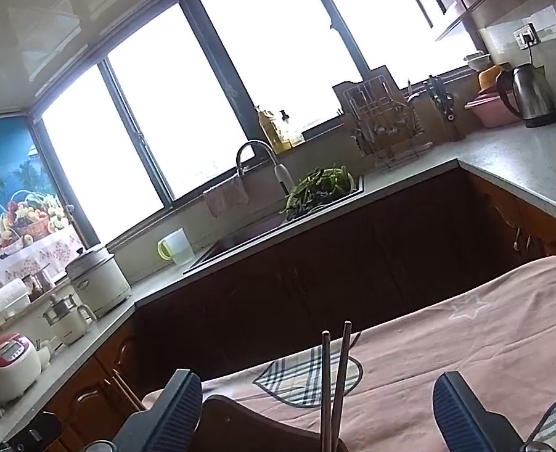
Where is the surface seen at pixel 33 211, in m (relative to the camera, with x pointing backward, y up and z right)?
(-2.035, 0.137, -1.540)

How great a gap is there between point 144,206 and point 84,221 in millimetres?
503

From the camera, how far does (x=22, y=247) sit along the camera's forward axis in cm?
185.5

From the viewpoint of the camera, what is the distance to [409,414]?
0.351 metres

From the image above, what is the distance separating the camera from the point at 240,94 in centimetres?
201.2

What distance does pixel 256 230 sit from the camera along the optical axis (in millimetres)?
1672

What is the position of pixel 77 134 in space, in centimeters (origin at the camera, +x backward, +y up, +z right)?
(-228.1, 65.5, -136.1)

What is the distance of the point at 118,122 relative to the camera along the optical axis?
7.216 ft

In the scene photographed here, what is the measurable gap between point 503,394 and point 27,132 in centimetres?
286.5

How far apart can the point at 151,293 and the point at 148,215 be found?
880mm

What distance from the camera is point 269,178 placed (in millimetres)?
1863

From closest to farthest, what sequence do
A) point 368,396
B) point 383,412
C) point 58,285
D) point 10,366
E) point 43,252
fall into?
point 383,412 → point 368,396 → point 10,366 → point 58,285 → point 43,252

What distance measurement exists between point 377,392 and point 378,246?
930 mm

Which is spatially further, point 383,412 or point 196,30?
point 196,30

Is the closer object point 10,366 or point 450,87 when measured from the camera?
point 10,366

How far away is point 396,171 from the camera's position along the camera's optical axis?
143.2cm

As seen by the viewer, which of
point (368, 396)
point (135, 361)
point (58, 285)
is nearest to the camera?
point (368, 396)

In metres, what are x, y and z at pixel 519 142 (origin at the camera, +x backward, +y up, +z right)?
(-0.971, 0.278, 0.723)

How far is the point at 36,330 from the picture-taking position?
151.7cm

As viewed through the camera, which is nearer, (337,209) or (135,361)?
(337,209)

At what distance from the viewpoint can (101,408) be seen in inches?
45.78

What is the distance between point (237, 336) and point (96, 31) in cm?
199.3

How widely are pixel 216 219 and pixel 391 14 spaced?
1453 mm
